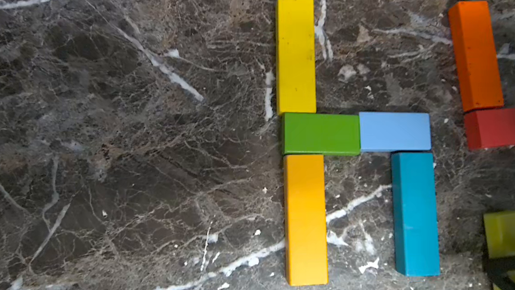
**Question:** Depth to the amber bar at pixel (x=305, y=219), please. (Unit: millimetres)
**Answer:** 227

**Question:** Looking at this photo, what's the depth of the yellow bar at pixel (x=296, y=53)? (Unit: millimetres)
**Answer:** 240

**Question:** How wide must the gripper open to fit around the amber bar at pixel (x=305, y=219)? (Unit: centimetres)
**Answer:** 3.1

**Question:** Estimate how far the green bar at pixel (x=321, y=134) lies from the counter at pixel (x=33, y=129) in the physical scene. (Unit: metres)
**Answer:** 0.215

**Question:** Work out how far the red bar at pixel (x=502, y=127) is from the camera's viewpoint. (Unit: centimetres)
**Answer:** 25.6

